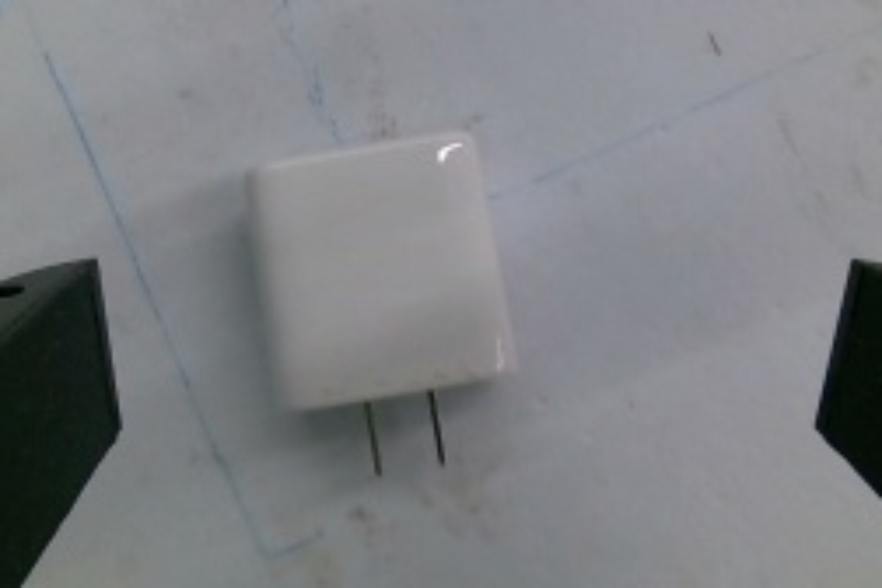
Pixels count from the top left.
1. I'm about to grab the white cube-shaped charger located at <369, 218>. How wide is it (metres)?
0.045 metres
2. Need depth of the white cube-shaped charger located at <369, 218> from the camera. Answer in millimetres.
148 millimetres
